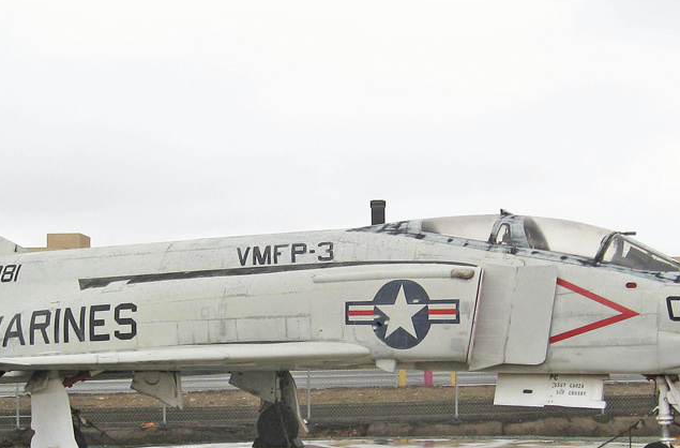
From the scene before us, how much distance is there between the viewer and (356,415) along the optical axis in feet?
78.5

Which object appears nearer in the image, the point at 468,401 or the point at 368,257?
the point at 368,257

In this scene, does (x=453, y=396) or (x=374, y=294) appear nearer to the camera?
(x=374, y=294)

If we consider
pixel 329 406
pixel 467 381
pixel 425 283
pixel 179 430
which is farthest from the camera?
pixel 467 381

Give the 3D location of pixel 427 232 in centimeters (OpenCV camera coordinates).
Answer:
(117, 11, 1362)

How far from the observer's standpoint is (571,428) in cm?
1953

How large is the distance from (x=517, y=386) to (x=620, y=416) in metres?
9.37

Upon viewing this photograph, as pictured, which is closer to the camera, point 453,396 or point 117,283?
point 117,283

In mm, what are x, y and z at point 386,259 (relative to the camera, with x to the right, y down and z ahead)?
(604, 476, 13419)

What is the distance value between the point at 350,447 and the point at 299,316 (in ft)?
14.5

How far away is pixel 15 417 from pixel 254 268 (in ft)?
42.1

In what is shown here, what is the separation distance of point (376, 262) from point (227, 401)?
16.3 m

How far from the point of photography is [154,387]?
1457cm

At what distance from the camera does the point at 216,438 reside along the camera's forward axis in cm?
1859

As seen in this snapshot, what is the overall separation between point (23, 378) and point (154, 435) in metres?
5.01

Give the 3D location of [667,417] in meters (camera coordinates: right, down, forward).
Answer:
(3.94, 2.33, 12.22)

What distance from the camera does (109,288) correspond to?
1462cm

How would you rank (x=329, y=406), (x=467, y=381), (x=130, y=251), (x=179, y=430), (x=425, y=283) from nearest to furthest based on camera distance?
(x=425, y=283) → (x=130, y=251) → (x=179, y=430) → (x=329, y=406) → (x=467, y=381)

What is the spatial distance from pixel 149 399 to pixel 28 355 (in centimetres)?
1655

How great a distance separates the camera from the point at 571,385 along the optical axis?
12.4 meters

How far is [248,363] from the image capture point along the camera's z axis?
13009mm

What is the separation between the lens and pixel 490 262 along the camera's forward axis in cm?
1284

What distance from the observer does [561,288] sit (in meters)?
12.5
